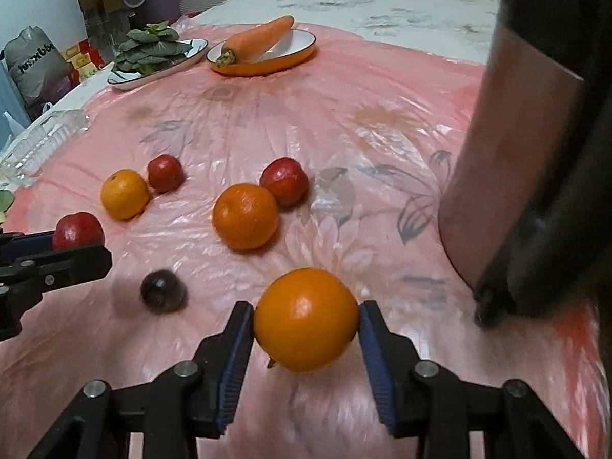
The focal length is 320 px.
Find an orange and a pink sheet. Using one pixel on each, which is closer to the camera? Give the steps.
Orange: pixel (306, 319), depth ~ 10.3 cm
Pink sheet: pixel (366, 129), depth ~ 27.8 cm
Comparison: 10.3 < 27.8
Closer to the camera: orange
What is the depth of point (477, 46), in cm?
44.6
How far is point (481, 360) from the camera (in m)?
0.149
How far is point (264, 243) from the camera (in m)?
0.206
